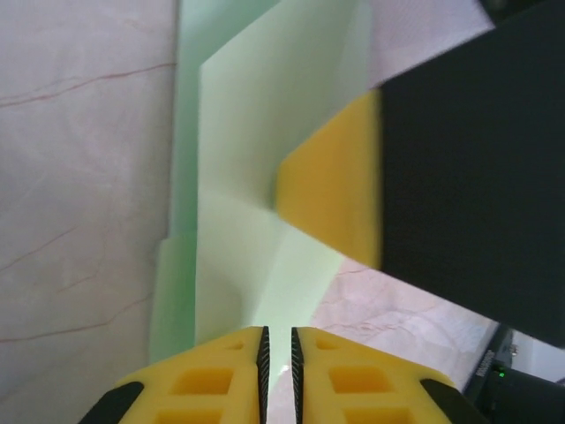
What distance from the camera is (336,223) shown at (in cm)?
7.2

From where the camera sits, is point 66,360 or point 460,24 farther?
point 460,24

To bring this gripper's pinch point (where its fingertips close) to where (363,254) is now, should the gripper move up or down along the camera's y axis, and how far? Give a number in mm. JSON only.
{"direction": "up", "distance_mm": 27}

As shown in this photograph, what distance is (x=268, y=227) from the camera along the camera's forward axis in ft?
0.39

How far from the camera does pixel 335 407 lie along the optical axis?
0.06m

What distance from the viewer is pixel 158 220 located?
0.09 m

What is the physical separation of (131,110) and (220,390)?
66mm

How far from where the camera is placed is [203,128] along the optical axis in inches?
3.80

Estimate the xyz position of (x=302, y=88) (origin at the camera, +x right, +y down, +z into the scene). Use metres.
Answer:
(0.009, -0.045, 0.124)

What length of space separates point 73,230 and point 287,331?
0.270 ft

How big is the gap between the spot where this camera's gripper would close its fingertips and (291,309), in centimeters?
3.7

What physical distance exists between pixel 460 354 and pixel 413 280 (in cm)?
29.0

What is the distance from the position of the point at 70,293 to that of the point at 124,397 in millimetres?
29

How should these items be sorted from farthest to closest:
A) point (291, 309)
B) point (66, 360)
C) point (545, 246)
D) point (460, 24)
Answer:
point (460, 24), point (291, 309), point (66, 360), point (545, 246)

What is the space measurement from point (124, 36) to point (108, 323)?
0.221 ft

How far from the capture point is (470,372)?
0.32 metres

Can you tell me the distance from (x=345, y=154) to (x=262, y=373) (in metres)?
0.05

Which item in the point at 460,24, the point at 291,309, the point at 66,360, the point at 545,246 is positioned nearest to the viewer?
the point at 545,246

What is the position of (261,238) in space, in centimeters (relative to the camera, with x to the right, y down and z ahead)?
(-0.5, 0.8, 11.5)

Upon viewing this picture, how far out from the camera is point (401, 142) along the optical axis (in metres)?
0.06

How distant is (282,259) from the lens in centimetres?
12.3

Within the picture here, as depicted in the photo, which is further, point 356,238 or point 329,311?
point 329,311

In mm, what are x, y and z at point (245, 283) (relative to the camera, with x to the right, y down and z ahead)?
(-10, 23, 112)

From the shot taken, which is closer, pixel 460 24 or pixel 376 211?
pixel 376 211

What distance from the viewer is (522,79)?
55mm

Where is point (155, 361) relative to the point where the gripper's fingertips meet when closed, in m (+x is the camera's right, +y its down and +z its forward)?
(-0.033, 0.004, -0.002)

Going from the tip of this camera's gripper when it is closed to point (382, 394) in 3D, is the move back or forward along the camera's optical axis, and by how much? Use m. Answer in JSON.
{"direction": "back", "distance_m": 0.035}
